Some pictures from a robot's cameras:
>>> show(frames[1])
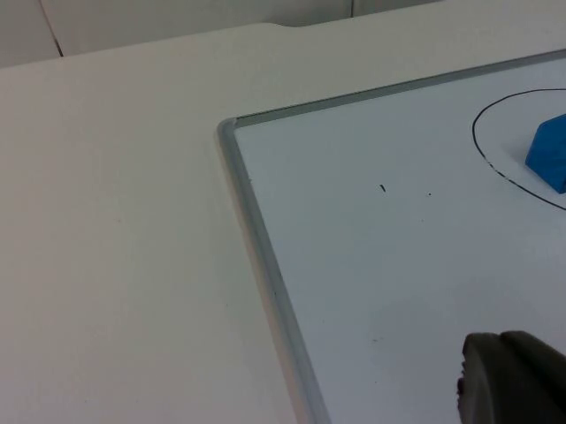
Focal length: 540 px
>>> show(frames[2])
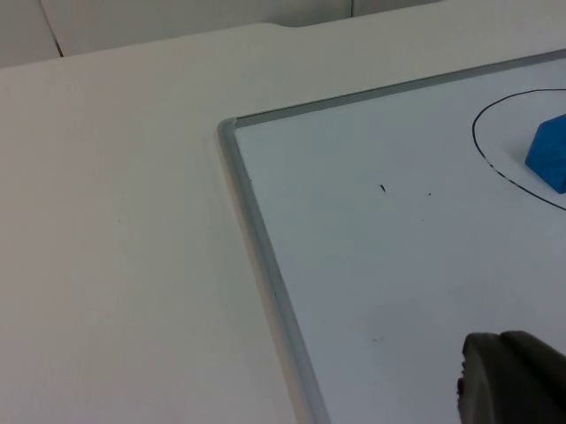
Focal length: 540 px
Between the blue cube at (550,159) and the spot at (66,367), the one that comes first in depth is the spot at (66,367).
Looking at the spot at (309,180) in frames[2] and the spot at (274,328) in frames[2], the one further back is the spot at (309,180) in frames[2].
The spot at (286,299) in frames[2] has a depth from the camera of 45 centimeters.
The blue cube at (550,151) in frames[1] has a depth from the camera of 51 centimeters.
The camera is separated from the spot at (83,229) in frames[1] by 50 centimeters.
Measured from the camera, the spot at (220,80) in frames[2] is 65 centimeters away.
